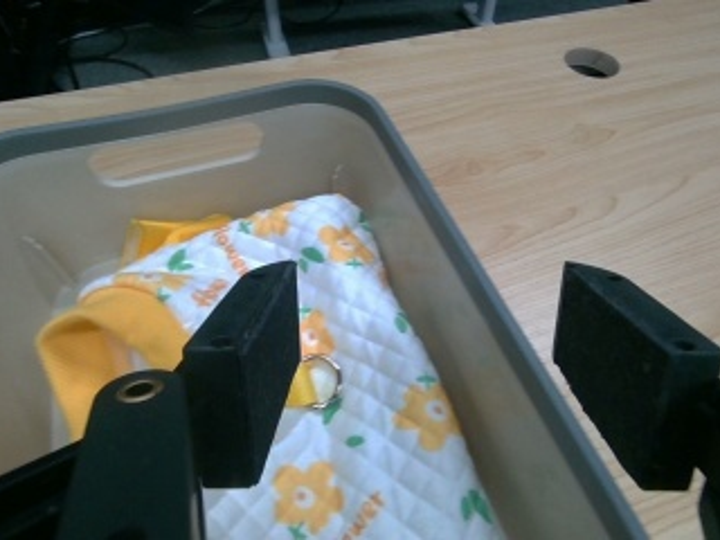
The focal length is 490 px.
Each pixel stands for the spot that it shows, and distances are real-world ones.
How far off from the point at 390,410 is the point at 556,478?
71mm

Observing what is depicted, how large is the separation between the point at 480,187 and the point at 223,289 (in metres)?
0.190

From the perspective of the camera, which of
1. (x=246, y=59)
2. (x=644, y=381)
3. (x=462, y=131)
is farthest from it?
(x=246, y=59)

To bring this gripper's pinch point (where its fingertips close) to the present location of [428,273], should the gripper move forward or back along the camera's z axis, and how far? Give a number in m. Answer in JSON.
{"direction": "forward", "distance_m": 0.101}

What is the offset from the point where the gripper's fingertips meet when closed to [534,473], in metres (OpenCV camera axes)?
(0.045, 0.062, 0.051)

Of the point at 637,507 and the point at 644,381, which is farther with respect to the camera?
the point at 637,507

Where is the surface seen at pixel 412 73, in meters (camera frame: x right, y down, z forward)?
(0.045, -0.166, 0.409)

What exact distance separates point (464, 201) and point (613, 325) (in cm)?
25.0

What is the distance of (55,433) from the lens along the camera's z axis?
0.732ft

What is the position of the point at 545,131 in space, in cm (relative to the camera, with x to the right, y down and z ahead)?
(14.2, -10.6, 36.7)

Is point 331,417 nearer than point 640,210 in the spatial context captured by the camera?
Yes

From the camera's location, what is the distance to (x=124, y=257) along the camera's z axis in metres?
0.272

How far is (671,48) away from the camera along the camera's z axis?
44.6 cm

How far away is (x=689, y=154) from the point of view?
1.161ft

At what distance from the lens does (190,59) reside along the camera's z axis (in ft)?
5.198

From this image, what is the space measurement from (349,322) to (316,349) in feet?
0.073

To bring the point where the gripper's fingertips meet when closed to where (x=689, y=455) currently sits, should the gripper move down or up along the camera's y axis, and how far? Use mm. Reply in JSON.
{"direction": "down", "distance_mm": 20}

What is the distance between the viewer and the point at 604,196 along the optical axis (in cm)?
32.6

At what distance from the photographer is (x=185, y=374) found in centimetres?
7.1

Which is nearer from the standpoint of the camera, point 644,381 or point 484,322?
point 644,381

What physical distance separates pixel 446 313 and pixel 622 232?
17.4 centimetres

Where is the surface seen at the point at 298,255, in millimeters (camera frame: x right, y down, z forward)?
(-30, -7, 239)

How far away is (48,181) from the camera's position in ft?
0.762

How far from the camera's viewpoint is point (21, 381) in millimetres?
215

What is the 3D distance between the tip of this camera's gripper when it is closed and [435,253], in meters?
0.093

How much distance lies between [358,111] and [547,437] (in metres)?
0.172

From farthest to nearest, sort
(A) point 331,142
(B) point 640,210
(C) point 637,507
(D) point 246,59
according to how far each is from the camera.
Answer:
1. (D) point 246,59
2. (B) point 640,210
3. (A) point 331,142
4. (C) point 637,507
